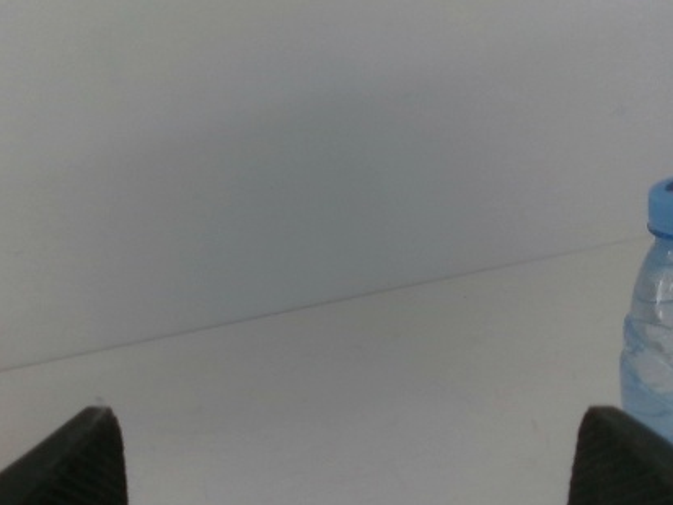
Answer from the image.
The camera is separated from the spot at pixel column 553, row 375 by 46.8 centimetres.
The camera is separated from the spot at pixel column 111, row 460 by 10.8 centimetres.
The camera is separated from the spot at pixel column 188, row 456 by 47.0 centimetres.
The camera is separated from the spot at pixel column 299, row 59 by 56.3 centimetres.
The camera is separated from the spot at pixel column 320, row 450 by 44.5 centimetres.
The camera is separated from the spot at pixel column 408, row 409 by 46.5 centimetres.
